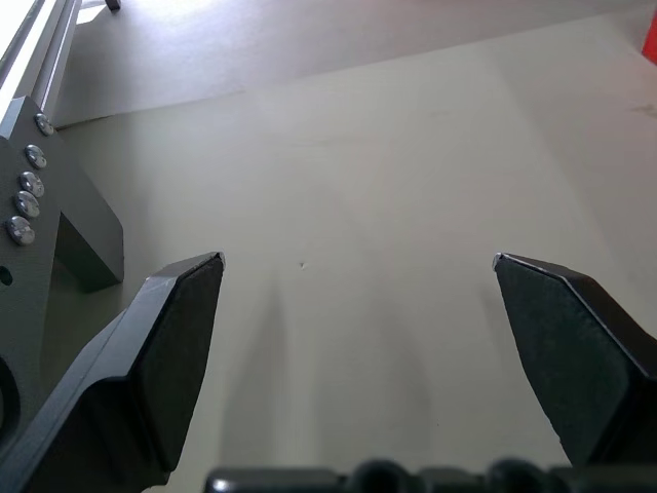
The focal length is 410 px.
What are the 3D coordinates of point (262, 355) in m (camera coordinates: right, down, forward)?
(-0.021, 0.034, 0.127)

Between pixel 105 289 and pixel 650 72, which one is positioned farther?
pixel 650 72

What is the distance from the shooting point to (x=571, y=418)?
7.3 cm

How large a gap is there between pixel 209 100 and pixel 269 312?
0.145 meters

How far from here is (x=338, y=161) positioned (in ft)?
0.587

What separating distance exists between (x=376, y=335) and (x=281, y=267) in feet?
0.141

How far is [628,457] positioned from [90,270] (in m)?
0.155

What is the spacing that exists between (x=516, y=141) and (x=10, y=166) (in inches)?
7.15

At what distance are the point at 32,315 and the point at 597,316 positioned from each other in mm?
111

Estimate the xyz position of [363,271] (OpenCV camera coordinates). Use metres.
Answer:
(0.012, 0.008, 0.141)

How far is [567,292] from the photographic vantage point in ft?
0.248

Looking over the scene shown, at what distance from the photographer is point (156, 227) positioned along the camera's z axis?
0.166m

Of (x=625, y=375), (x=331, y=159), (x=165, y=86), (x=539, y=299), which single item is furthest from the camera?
(x=165, y=86)

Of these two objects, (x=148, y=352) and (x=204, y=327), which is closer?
(x=148, y=352)

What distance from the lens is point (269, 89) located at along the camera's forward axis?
22.5 cm

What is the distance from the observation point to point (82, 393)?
0.056 meters

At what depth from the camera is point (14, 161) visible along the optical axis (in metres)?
0.112

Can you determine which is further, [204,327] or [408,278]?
[408,278]

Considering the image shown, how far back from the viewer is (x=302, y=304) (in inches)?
5.38

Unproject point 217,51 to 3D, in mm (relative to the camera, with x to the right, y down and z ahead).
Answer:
(-73, -129, 263)

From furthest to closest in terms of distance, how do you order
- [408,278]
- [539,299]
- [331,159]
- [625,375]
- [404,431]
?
[331,159]
[408,278]
[404,431]
[539,299]
[625,375]

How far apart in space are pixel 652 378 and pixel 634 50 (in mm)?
219

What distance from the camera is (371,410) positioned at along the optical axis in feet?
0.371
